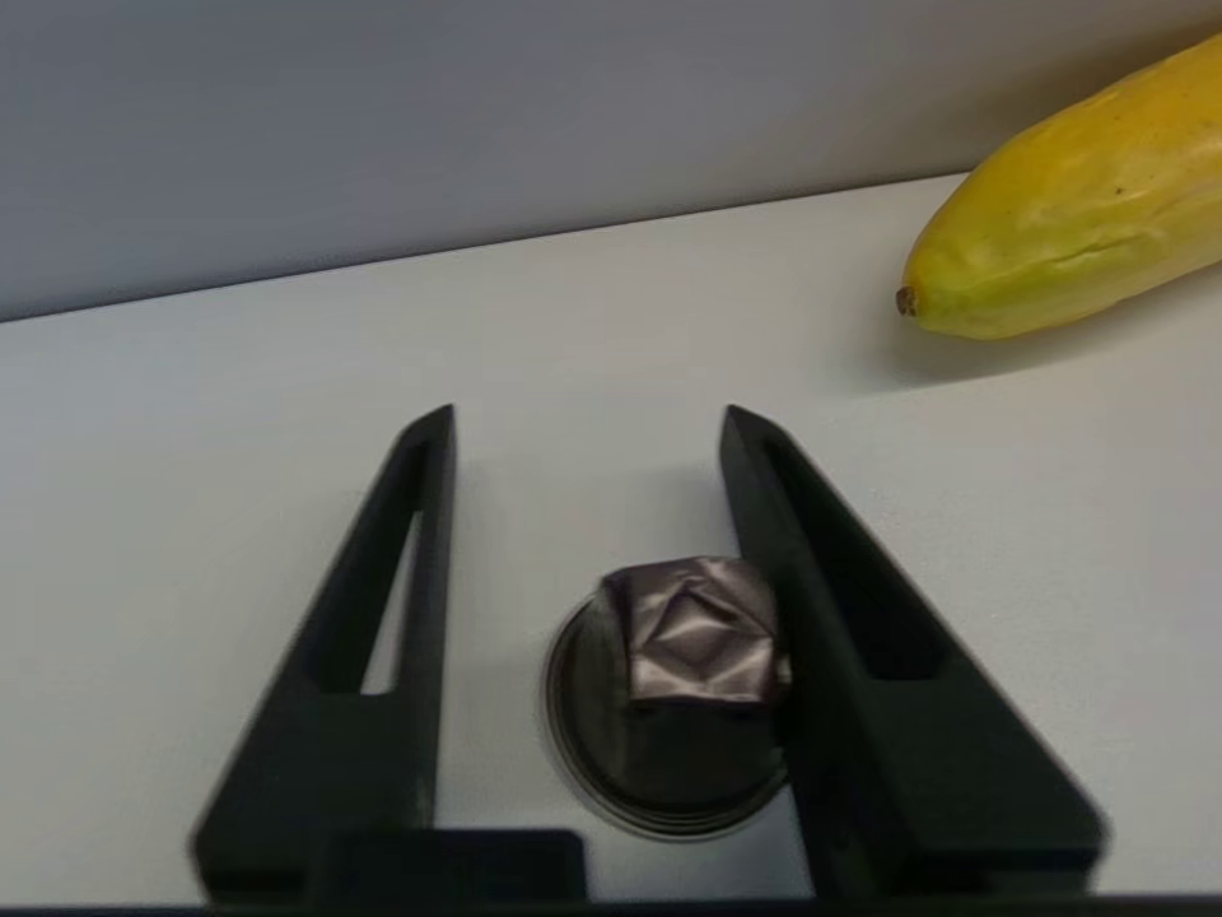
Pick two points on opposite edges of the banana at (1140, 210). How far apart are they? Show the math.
True size ≈ 3.3 cm
Edges: (1093, 94), (1169, 281)
Apparent size = sqrt((1169 - 1093)^2 + (281 - 94)^2) = 202 px
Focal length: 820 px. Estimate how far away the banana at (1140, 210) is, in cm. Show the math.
Distance from the camera = focal length * true size / apparent size = 820 * 3.3 / 202 = 13.4 cm
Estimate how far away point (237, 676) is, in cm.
12.6
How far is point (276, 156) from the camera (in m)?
0.149
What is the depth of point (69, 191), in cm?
14.6
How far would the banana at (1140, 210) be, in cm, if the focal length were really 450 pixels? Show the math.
Distance from the camera = focal length * true size / apparent size = 450 * 3.3 / 202 = 7.4 cm
